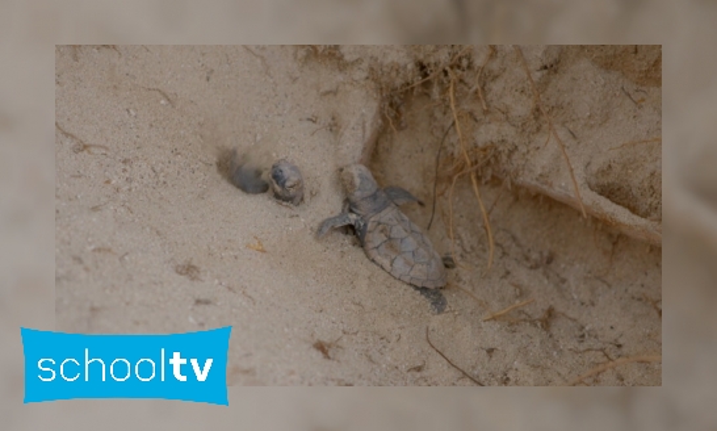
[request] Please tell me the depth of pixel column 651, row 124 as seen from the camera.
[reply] about 297 mm
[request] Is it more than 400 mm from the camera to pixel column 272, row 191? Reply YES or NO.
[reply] NO
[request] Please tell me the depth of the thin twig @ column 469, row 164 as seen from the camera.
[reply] about 334 mm
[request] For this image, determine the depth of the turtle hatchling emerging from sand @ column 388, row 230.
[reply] about 326 mm
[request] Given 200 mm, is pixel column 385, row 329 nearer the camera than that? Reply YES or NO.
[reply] NO
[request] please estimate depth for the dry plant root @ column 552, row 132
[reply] about 319 mm
